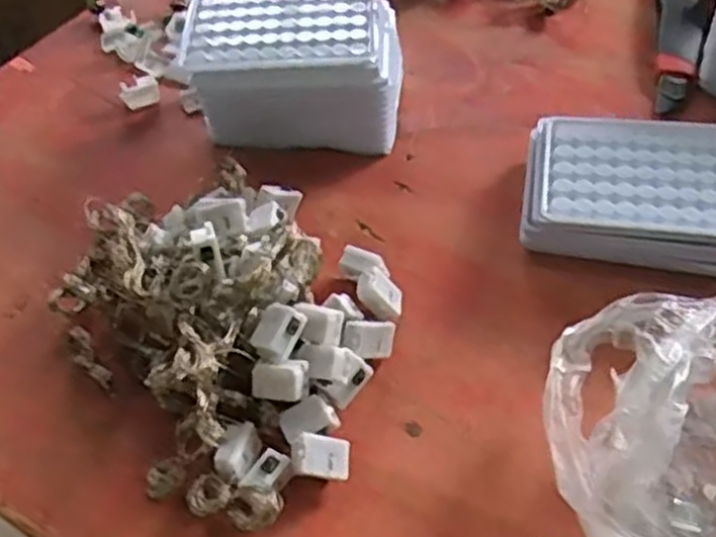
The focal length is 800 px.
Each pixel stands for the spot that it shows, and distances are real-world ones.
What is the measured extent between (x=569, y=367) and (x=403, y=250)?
0.445 feet

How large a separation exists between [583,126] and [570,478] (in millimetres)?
241

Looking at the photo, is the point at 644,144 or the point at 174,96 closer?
the point at 644,144

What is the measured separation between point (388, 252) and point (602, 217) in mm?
126

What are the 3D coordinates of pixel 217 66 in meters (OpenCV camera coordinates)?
(-0.089, -0.129, 0.504)

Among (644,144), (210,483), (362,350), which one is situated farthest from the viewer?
(644,144)

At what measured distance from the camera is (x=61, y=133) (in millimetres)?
571

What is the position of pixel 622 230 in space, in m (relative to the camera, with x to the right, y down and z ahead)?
(0.150, -0.022, 0.454)

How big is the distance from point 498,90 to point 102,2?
0.341 metres

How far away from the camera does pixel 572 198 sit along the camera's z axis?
46.6cm

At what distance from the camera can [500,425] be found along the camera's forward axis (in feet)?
1.372

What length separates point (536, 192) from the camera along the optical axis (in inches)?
18.72

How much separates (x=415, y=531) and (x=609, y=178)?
23.6cm

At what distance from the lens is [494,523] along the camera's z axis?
381 millimetres

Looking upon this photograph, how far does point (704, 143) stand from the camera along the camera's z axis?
1.603ft

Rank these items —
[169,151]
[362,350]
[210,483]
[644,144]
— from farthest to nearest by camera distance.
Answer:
[169,151]
[644,144]
[362,350]
[210,483]

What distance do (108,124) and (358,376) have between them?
29.6 centimetres

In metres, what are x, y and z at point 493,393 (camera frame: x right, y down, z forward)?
(0.072, 0.067, 0.430)

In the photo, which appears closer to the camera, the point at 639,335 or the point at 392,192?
the point at 639,335

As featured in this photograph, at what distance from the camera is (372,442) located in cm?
40.6

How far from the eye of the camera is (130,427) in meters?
0.417

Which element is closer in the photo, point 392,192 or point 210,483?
point 210,483

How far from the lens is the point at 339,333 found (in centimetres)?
41.5
